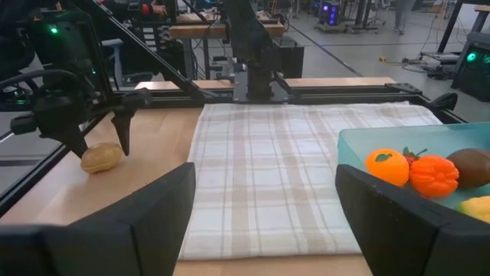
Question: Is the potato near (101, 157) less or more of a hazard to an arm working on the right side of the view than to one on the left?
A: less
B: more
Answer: A: less

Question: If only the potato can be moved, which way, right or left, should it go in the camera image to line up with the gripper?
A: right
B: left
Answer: A: right

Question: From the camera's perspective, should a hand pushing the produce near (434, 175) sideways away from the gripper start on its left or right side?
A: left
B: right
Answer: A: left

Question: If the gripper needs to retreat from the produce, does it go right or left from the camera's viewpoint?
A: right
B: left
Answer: B: left

